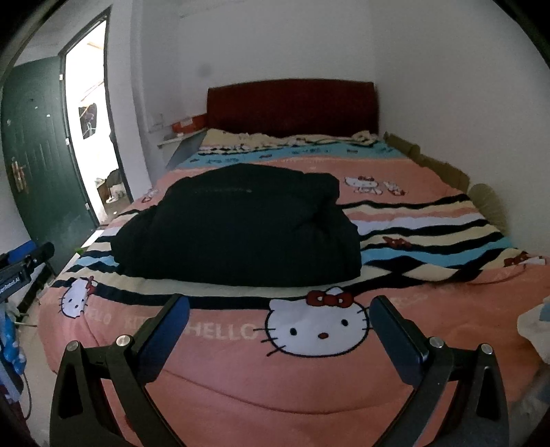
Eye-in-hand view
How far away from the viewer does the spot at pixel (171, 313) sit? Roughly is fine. 9 cm
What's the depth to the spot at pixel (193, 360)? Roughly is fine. 24 cm
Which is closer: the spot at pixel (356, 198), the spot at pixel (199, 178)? the spot at pixel (199, 178)
